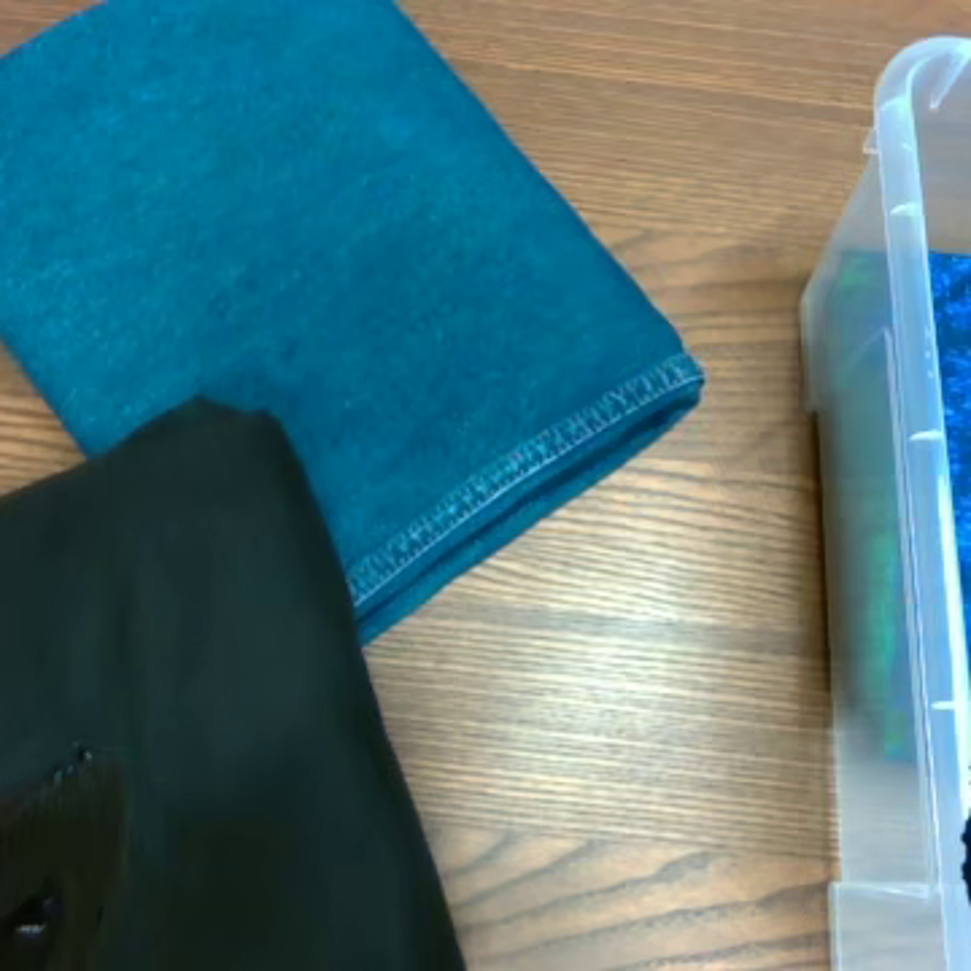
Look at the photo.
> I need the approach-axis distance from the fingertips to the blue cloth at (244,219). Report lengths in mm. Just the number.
301
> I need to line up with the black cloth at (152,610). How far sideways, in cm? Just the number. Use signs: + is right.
-13
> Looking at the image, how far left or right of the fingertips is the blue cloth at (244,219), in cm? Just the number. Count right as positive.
-12
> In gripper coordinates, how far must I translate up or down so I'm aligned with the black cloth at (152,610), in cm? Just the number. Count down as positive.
9
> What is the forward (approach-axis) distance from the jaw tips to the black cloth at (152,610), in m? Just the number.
0.17
